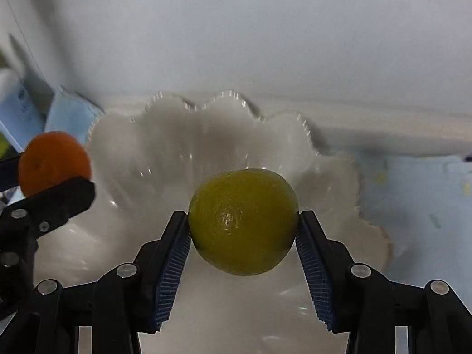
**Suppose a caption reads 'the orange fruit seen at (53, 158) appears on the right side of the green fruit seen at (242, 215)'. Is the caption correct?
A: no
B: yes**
A

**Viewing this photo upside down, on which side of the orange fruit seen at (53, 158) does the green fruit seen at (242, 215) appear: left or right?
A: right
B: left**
B

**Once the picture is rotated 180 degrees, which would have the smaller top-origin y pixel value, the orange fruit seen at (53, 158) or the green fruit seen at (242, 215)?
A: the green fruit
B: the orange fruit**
A

